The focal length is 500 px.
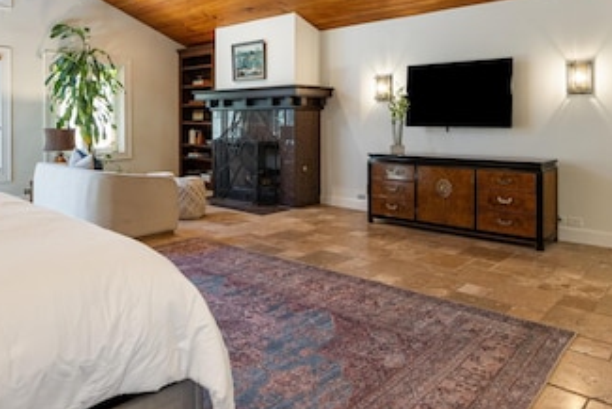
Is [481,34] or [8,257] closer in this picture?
[8,257]

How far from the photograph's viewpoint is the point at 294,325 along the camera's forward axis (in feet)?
9.87

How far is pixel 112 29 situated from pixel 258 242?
489cm

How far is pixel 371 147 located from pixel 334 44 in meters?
1.53

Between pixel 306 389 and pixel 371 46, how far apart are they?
4727mm

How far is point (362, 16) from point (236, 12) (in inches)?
73.0

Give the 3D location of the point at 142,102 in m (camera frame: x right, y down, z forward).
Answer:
(-2.68, -1.72, 8.21)

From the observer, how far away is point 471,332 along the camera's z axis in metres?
2.85

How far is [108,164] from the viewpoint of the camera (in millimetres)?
8017

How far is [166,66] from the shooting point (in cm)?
843

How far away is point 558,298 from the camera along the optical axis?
332cm

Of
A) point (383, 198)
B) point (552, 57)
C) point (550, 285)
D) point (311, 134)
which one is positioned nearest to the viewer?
point (550, 285)

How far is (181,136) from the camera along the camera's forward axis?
8803 mm

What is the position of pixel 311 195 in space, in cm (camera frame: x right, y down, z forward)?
(10, -17, 686)

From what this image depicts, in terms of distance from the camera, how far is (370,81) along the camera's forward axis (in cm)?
614

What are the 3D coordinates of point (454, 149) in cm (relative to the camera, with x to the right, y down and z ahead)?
(169, -64, 548)

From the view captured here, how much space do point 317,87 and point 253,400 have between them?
16.0 feet

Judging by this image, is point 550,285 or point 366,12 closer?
point 550,285

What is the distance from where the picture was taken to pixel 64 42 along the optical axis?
285 inches

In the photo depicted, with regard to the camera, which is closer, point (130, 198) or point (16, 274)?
point (16, 274)

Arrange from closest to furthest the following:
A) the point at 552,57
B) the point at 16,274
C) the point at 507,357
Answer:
the point at 16,274 < the point at 507,357 < the point at 552,57

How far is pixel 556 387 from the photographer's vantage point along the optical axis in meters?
2.32

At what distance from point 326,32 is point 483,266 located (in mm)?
3969
